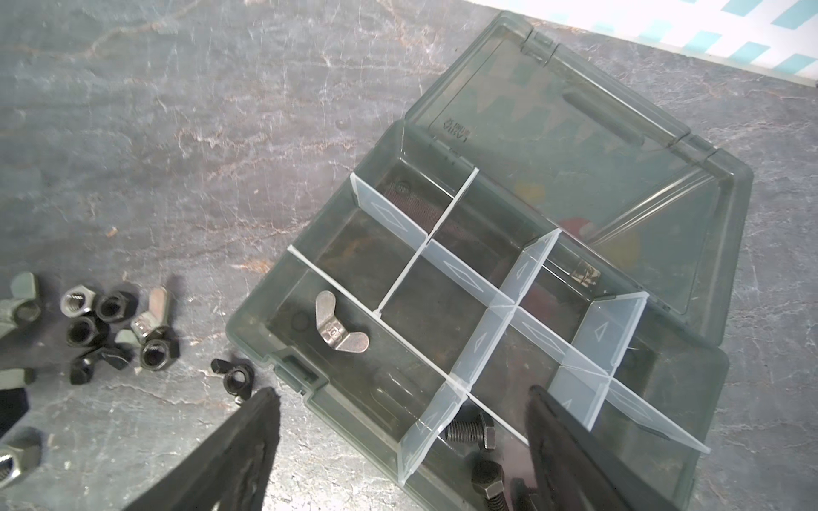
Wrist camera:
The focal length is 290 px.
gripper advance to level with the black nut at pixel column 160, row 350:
0.10 meters
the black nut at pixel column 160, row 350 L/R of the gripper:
left
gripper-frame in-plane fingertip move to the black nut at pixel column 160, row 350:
left: 0.19 meters / down: 0.08 meters
